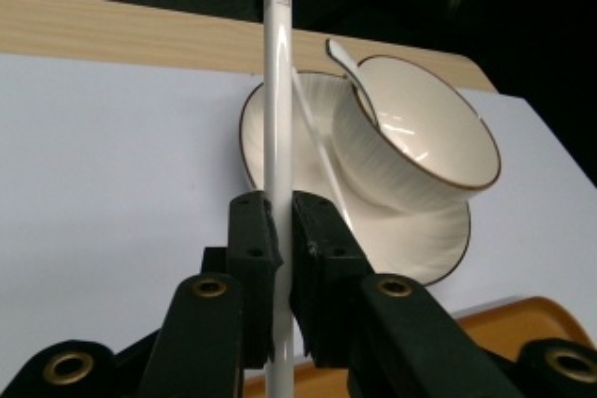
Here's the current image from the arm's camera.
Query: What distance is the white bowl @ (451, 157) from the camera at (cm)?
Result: Maybe 29.1 centimetres.
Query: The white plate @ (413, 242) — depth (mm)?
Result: I'd estimate 290 millimetres.
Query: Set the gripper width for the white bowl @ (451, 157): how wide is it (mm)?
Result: I'd say 101 millimetres.
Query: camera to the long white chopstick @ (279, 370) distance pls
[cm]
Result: That's 9.3 centimetres.
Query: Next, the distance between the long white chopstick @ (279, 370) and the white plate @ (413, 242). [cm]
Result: Somewhere around 22.6 centimetres.
